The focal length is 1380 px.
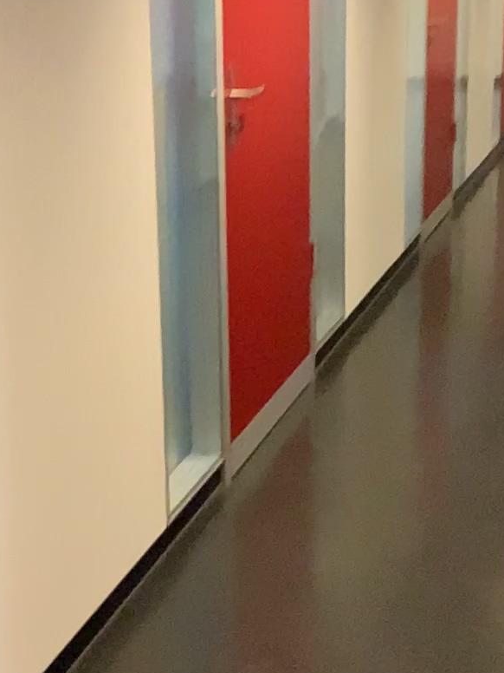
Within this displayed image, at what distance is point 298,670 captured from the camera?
9.41 ft

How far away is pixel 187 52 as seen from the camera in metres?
3.46

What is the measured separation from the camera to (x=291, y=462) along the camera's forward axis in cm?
405

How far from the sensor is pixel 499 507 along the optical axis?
145 inches

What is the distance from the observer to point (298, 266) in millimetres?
4469

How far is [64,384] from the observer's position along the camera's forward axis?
273 centimetres

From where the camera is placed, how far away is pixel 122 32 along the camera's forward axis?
294cm

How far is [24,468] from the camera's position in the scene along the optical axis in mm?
2551

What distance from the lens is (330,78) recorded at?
464 cm
